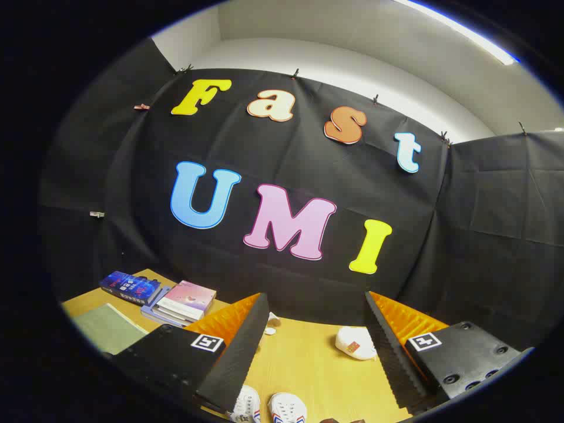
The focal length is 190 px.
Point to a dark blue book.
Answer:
[130, 285]

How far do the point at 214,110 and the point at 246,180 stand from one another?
1.709 ft

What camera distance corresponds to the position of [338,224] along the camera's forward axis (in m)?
0.830

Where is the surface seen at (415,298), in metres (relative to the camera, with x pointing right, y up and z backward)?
(0.694, -0.547, -0.754)

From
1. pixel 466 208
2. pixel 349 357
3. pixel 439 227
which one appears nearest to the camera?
pixel 349 357

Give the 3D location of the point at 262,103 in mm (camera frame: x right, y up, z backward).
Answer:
(-134, 651, -866)

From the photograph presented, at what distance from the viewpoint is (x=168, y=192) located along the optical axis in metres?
0.868

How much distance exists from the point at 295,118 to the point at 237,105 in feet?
1.089

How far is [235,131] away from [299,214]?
55.8 centimetres

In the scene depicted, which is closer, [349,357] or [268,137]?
[349,357]

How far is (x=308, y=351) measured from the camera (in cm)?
49.0

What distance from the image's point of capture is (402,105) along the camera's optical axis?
87.2 centimetres

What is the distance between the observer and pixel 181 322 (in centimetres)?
47.2

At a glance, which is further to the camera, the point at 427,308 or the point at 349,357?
the point at 427,308

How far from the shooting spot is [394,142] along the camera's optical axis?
0.846m

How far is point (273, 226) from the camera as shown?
0.835 m

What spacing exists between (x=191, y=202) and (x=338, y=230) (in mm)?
708

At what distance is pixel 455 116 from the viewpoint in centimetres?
84.7
